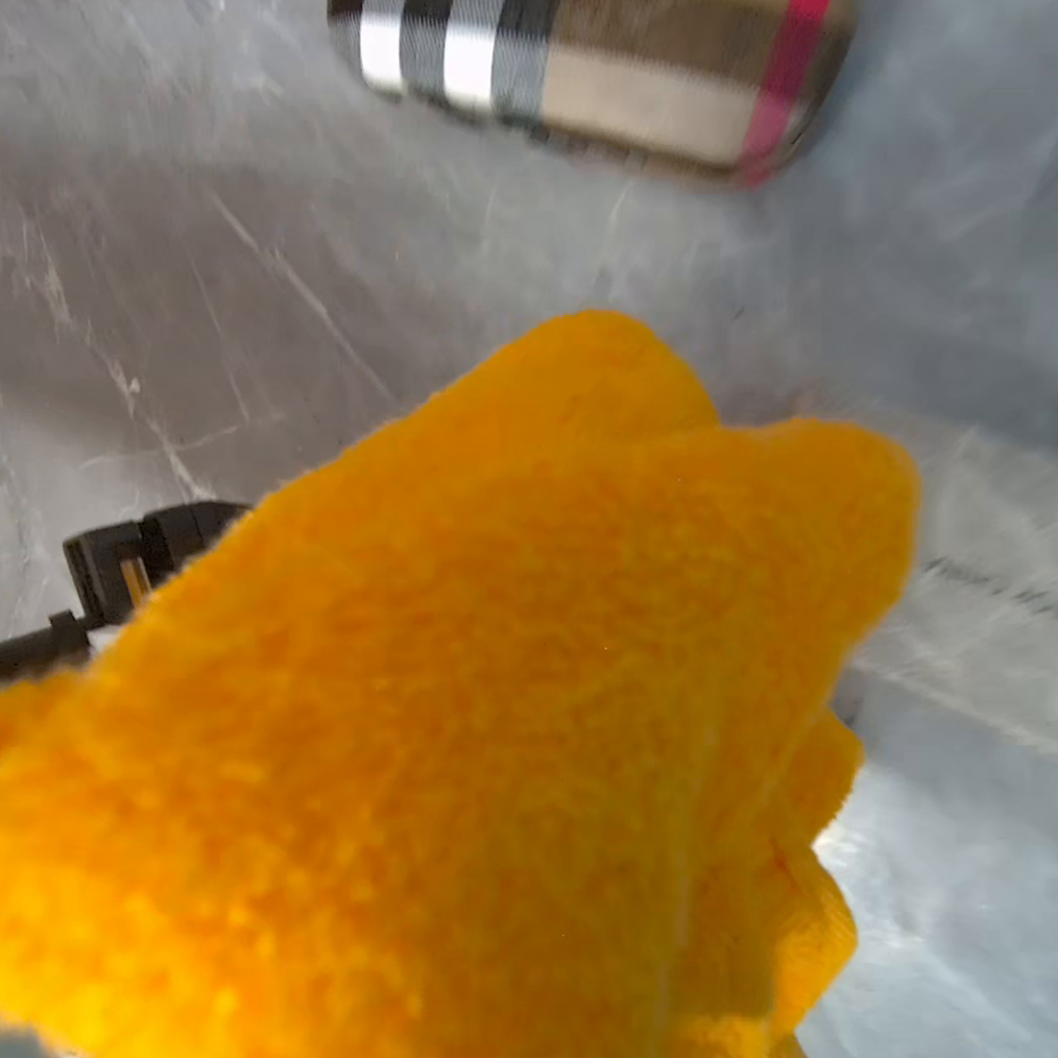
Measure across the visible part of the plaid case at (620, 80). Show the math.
Physical size ≈ 14.3 cm
Edge pixels: (364, 80), (833, 80)
Size in pixels = 833 - 364 = 469 px
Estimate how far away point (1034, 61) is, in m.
0.18
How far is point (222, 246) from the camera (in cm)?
30.1
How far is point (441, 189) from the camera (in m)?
0.26
